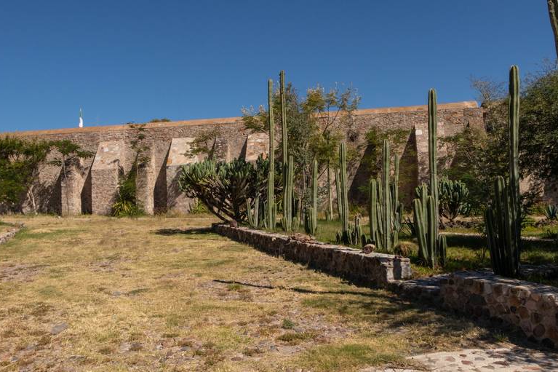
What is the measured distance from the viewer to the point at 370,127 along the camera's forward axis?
73.2ft

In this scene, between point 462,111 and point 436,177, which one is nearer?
point 436,177

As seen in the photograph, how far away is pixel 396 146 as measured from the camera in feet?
70.3

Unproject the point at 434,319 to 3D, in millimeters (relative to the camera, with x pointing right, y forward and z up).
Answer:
(1484, 4508, -1267)

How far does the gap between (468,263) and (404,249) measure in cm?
93

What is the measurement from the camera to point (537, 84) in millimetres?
11143

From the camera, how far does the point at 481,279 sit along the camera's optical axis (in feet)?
14.7

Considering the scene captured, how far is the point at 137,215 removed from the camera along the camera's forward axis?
76.0ft

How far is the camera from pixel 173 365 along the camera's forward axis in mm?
3441

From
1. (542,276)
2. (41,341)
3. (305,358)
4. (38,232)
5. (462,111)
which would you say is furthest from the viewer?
(462,111)

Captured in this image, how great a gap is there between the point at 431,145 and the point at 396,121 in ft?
52.7

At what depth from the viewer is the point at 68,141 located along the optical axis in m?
24.6

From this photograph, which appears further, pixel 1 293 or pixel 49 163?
pixel 49 163

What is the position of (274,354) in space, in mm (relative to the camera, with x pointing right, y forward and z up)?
(-31, 3650, -1278)

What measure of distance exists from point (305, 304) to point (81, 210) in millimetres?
22262

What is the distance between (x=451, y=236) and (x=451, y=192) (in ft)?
10.5

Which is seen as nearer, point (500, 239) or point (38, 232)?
point (500, 239)

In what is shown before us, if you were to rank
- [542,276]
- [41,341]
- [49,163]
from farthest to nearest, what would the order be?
[49,163]
[542,276]
[41,341]

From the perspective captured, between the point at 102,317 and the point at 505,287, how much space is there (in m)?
3.92

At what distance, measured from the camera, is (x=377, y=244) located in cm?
749

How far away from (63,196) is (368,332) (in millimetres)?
23229

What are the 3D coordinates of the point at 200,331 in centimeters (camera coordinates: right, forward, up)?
(-70, 429, -130)

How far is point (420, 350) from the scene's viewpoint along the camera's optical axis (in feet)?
11.9
